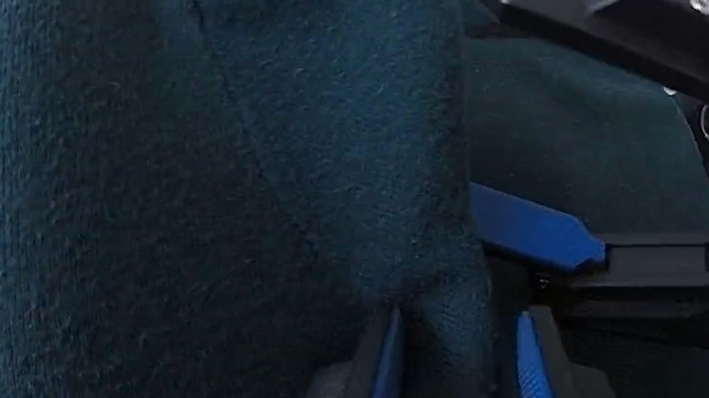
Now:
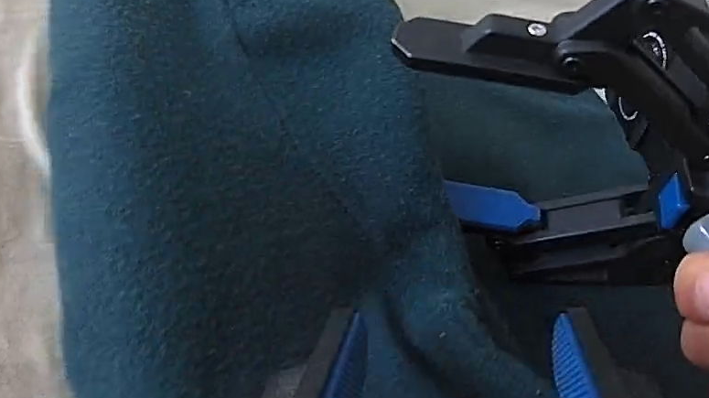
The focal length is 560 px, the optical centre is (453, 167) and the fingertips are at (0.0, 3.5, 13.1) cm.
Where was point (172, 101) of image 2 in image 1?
[91, 96]
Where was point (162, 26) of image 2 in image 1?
out of view
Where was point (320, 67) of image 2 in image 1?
[309, 35]
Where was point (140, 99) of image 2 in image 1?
[44, 93]
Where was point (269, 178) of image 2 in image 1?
[220, 219]
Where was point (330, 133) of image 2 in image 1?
[312, 148]
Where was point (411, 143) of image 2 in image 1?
[424, 159]
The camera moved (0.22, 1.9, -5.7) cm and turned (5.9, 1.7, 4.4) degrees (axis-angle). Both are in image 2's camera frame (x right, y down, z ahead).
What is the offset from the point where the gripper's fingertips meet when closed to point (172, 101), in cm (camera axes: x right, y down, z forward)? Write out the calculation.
Match in image 1: (91, 96)
Lens distortion: too large to triangulate
Depth ~ 17.9 cm
Right of the camera ~ -9.9 cm
Down from the camera ~ -2.4 cm
Offset = (right, down, depth) - fingertips = (-9.9, -2.4, 17.9) - (0.0, 3.5, 13.1) = (-9.9, -5.9, 4.8) cm
If I closed now, would that point be between the fingertips? no
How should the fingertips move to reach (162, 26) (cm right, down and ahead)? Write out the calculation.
Match in image 1: out of view, so can't triangulate
Depth ~ 19.6 cm
Right of the camera ~ -11.6 cm
Down from the camera ~ -5.6 cm
Offset = (right, down, depth) - fingertips = (-11.6, -5.6, 19.6) - (0.0, 3.5, 13.1) = (-11.6, -9.1, 6.5) cm
If I closed now, would that point be between the fingertips? no
